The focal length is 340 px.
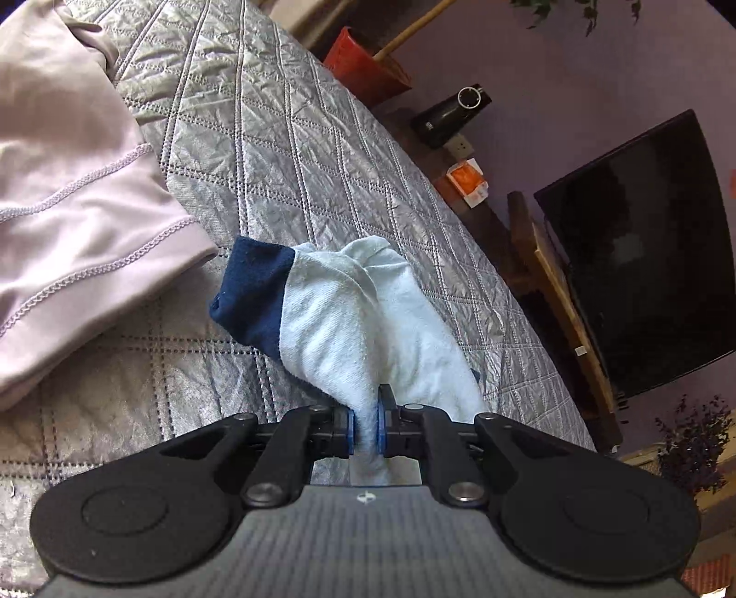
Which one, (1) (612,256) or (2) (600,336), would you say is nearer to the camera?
(1) (612,256)

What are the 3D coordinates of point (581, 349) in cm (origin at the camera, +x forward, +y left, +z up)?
(77.5, -56.8, -9.6)

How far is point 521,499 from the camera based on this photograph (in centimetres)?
5.4

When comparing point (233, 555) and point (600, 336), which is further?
point (600, 336)

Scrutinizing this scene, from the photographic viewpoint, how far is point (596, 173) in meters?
0.616

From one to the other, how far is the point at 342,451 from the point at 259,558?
2.36 inches

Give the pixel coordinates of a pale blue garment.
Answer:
(350, 322)

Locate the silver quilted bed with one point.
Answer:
[276,138]

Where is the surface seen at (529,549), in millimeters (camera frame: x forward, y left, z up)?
(41, -26, -38)

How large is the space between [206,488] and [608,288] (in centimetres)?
100.5

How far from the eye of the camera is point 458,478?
65 mm

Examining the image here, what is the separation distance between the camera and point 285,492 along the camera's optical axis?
6.0 cm

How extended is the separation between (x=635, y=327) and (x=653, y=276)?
0.183 metres

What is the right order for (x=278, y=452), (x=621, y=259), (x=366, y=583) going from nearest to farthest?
(x=366, y=583), (x=278, y=452), (x=621, y=259)

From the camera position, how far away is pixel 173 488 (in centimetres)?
5.5

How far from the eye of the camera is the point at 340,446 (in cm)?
10.1

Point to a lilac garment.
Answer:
(69, 207)

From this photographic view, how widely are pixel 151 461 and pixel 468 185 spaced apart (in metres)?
0.780

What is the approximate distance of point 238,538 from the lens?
4.6cm

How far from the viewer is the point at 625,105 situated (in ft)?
2.560
